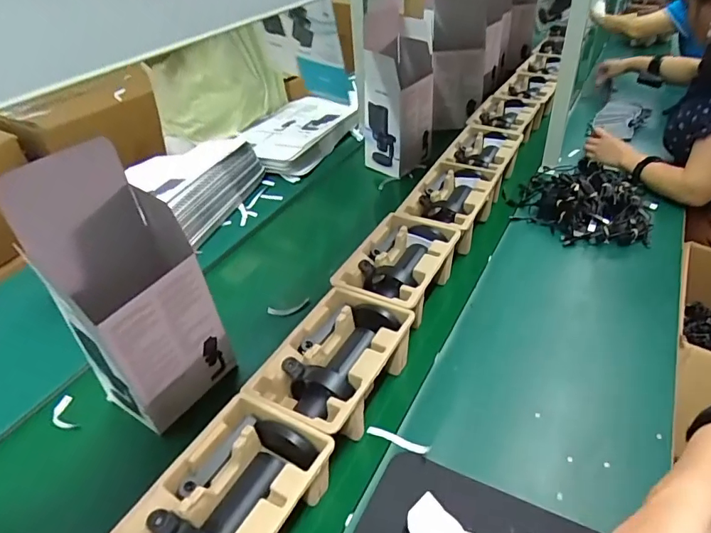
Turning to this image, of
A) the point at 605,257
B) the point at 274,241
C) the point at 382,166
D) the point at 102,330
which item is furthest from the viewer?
the point at 274,241

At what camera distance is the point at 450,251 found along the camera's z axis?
32.73 inches

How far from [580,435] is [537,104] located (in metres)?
1.02

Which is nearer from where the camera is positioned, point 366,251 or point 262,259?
point 366,251

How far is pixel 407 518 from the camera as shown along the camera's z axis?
1.819 feet

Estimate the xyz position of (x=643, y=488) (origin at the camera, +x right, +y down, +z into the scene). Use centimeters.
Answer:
(36.3, 28.1, 57.3)

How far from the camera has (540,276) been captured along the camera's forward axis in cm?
91.2

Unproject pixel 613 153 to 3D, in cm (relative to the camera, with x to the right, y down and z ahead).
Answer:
(68.0, -29.9, 120.1)

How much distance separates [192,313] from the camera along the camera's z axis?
26.96 inches

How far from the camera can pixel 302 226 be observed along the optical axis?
1.49m

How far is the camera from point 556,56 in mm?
1670

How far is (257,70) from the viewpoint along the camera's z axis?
1393 millimetres

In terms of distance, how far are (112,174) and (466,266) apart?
0.64m

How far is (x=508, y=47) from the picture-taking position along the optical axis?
1718 millimetres

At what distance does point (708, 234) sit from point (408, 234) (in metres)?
0.76

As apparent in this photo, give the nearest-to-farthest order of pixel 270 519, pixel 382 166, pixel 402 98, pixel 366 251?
pixel 270 519 → pixel 366 251 → pixel 402 98 → pixel 382 166

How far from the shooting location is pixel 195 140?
142.7 cm

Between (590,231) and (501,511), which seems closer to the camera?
(501,511)

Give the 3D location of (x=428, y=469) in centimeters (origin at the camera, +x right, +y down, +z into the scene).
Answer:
(9.6, 26.6, 62.1)

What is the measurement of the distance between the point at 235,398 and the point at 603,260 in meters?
0.74

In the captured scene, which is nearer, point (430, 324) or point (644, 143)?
point (430, 324)

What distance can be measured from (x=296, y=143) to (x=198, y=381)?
0.77m

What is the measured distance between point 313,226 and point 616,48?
6.605 feet
